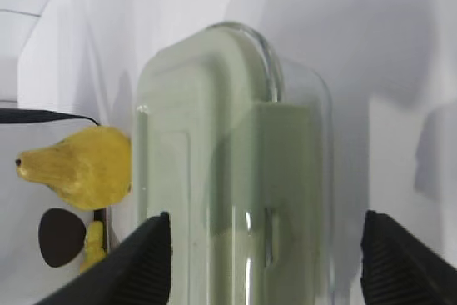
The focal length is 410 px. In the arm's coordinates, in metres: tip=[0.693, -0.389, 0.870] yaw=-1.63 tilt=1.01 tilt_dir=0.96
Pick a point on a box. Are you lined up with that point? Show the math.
Box: pixel (242, 219)
Spot straight below the gripper: (386, 221)
Gap right in the image ≈ -0.012 m
Gap up in the image ≈ 0.004 m
Image right, in the arm's axes = (cos(yaw), sin(yaw)) = (cos(-1.63), sin(-1.63)) = (-0.059, -0.998)
Image up, in the arm's axes = (-sin(yaw), cos(yaw)) = (0.998, -0.059)
Move = gap right × image right + gap up × image up = -0.012 × (-0.059, -0.998) + 0.004 × (0.998, -0.059) = (0.005, 0.012) m
Target = tip + move = (0.693, -0.389) + (0.005, 0.012) = (0.698, -0.377) m
Length of the move = √(0.005² + 0.012²) = 0.013 m
Lined up (within 0.02 m)? 0.013 < 0.02, so yes
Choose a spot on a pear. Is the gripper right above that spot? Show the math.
Pear: pixel (79, 169)
Spot straight below the gripper: (386, 221)
Gap right in the image ≈ -0.243 m
Gap up in the image ≈ 0.019 m
Image right, in the arm's axes = (cos(yaw), sin(yaw)) = (cos(-1.63), sin(-1.63)) = (-0.059, -0.998)
Image up, in the arm's axes = (-sin(yaw), cos(yaw)) = (0.998, -0.059)
Move = gap right × image right + gap up × image up = -0.243 × (-0.059, -0.998) + 0.019 × (0.998, -0.059) = (0.033, 0.241) m
Target = tip + move = (0.693, -0.389) + (0.033, 0.241) = (0.726, -0.148) m
Length of the move = √(0.033² + 0.241²) = 0.243 m
Lined up (within 0.02 m)? 0.243 ≥ 0.02, so no
